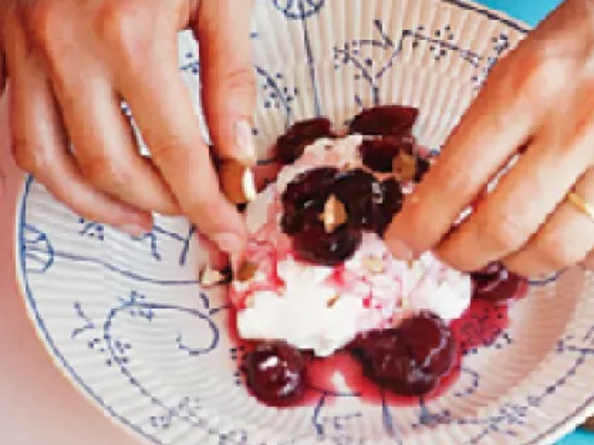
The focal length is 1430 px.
Operator: Work out how far the white yogurt at pixel (334, 289) is from the camera's viewpoint. No need to be exact.
Robot: Its depth is about 0.54 m.
Operator: How far from the camera would you say the red cherry at pixel (385, 121) is? No need to be exact.
Robot: 0.59 m from the camera.
Operator: Estimate depth: the dessert on plate at pixel (347, 265). No need to be exact.
Robot: Around 0.54 m.
Operator: which one is more distant the surface at (438, 104) or the surface at (225, 138)
Robot: The surface at (438, 104) is further.
